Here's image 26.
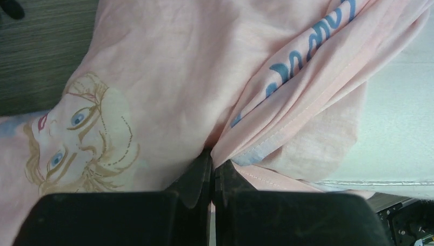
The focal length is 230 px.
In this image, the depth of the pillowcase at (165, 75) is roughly 15.2 cm.
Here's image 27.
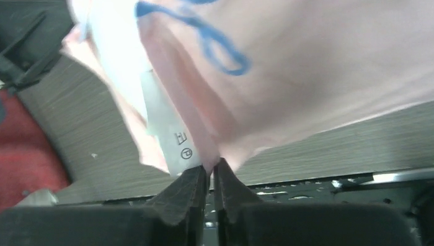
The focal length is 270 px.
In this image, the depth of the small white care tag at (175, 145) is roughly 12.4 cm.
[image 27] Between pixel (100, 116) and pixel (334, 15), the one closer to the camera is pixel (334, 15).
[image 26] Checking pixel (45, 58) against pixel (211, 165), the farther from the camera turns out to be pixel (45, 58).
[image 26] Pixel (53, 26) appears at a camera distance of 30.9 cm.
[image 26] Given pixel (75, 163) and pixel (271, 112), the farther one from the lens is pixel (75, 163).
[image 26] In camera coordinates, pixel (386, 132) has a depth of 16.3 cm.
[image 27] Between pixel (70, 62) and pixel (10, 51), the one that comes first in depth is pixel (10, 51).
